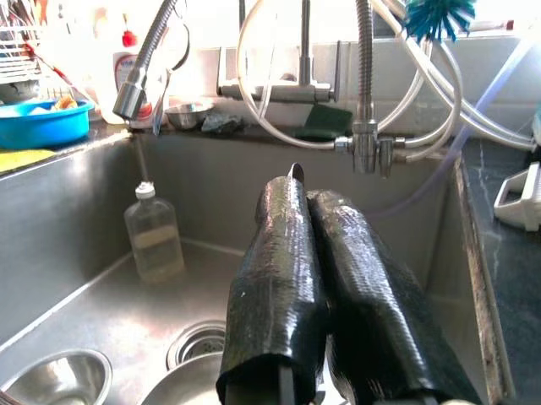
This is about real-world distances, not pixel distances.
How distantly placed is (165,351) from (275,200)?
464mm

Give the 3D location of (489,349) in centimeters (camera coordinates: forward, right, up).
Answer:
(15.8, 10.6, -7.3)

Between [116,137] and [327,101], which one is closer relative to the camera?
[327,101]

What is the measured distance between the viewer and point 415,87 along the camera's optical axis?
42.0cm

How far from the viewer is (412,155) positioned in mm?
339

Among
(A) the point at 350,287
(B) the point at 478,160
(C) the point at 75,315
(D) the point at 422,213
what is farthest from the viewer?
(C) the point at 75,315

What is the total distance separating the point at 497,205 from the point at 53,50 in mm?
776

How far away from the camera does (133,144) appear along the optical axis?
62.0 centimetres

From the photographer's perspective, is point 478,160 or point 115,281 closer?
point 478,160

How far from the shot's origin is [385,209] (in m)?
0.47

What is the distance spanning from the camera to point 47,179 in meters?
0.49

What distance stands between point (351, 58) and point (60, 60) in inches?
22.48

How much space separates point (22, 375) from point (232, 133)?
1.381 feet

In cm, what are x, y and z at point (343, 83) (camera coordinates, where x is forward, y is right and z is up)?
(48.3, 11.0, 16.4)

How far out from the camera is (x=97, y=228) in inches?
22.63

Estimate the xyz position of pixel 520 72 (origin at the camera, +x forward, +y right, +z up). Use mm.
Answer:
(375, 287, 142)

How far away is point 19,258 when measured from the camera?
470 mm

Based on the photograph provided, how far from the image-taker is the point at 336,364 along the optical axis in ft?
0.20

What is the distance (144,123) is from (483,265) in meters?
0.56

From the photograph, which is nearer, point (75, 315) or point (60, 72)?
point (75, 315)

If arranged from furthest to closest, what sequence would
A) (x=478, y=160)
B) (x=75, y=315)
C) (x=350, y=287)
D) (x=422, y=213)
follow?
(x=75, y=315) > (x=422, y=213) > (x=478, y=160) > (x=350, y=287)

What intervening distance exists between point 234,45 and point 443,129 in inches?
13.51

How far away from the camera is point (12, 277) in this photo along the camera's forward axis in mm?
464
